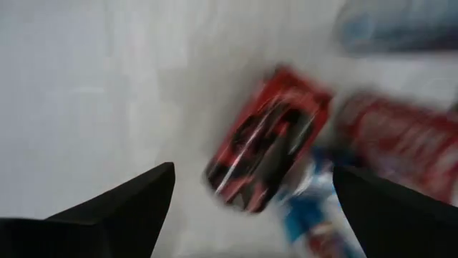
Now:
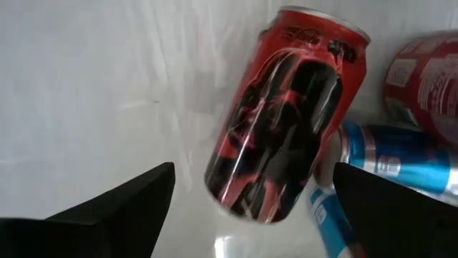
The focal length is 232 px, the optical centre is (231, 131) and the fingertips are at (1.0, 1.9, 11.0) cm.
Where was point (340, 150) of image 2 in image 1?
[303, 169]
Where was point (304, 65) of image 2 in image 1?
[294, 107]
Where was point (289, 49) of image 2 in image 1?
[285, 95]
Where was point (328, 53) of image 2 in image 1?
[310, 102]
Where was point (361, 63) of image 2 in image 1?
[326, 111]
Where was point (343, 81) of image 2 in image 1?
[315, 121]
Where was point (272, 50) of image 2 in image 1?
[273, 93]
